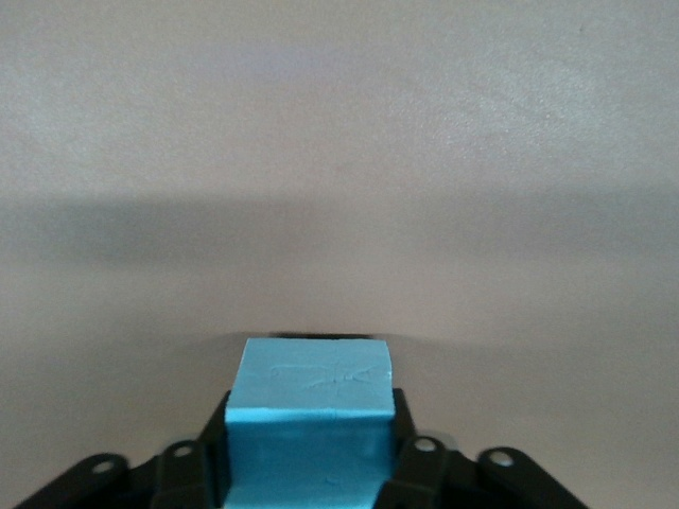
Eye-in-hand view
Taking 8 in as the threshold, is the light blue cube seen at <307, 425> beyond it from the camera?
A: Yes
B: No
B
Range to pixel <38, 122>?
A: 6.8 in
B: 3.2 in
A
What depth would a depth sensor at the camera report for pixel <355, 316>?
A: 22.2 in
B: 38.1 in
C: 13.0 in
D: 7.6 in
D
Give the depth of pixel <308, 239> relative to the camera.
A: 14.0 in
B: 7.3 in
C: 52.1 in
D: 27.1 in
B
